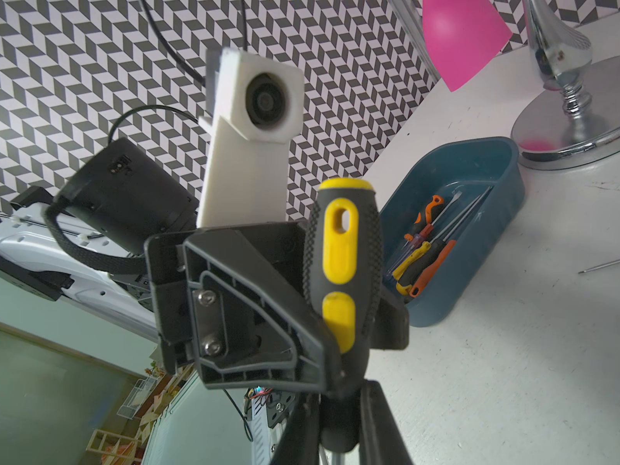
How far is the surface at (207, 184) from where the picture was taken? 5.1 inches
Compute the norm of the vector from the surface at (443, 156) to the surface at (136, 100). 22.6 inches
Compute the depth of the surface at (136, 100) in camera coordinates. 21.1 inches
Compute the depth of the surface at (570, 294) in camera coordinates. 8.3 inches
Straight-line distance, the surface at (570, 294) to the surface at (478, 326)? 3.1 inches
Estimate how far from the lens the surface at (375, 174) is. 23.6 inches
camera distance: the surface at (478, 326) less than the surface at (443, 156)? yes
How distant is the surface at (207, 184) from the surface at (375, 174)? 20.6 inches
